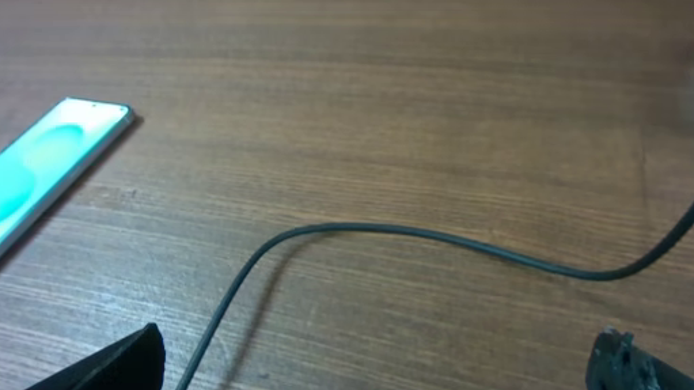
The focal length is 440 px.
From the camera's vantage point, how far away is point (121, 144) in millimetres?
308

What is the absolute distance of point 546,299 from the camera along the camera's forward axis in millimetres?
192

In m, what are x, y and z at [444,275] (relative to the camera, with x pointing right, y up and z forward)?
(0.047, -0.038, 0.208)

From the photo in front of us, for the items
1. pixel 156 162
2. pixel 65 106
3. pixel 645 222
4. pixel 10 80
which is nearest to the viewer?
pixel 645 222

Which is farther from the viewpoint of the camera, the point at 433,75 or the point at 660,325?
the point at 433,75

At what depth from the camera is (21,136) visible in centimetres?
31.6

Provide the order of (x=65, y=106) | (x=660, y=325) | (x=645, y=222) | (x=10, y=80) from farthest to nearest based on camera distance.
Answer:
(x=10, y=80) > (x=65, y=106) > (x=645, y=222) > (x=660, y=325)

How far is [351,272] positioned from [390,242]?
0.025 metres

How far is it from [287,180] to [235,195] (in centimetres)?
3.1

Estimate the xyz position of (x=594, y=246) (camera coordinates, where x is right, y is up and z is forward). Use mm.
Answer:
(120, -25, 204)

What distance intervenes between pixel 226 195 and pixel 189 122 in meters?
0.079

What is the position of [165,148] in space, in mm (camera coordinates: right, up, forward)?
(-119, 30, 298)

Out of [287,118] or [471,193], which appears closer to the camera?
[471,193]

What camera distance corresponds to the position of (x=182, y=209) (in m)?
0.261

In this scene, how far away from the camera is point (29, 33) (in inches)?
17.17

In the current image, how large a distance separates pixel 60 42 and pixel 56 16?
6.0 cm

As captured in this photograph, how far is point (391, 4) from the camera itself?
377 mm

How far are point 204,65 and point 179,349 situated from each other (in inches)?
9.15

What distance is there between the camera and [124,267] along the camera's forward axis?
0.241 metres

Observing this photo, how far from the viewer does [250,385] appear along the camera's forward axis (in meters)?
0.190

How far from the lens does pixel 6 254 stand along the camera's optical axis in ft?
0.849

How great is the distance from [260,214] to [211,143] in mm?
75
